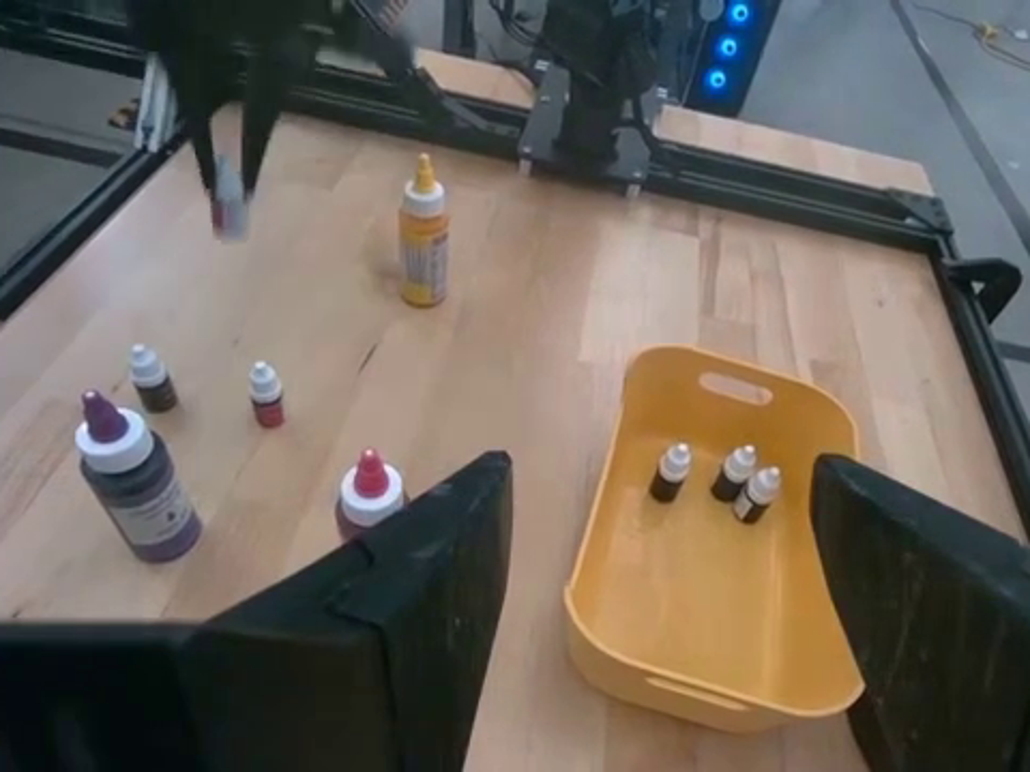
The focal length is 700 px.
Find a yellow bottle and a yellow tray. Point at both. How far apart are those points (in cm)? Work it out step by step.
Yellow bottle: at (425, 196), depth ≈ 47.0 cm
Yellow tray: at (707, 633), depth ≈ 39.6 cm
Difference across the image ≈ 32.3 cm
Depth difference = 47.0 − 39.6 = 7.4 cm
Distance = √(difference across the image² + depth difference²) = √(32.3² + 7.4²) = 33.1 cm
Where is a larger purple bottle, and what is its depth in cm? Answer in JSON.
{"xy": [125, 457], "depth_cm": 30.9}
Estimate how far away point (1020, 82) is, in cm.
361.9
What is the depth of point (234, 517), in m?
0.393
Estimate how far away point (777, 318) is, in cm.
60.1
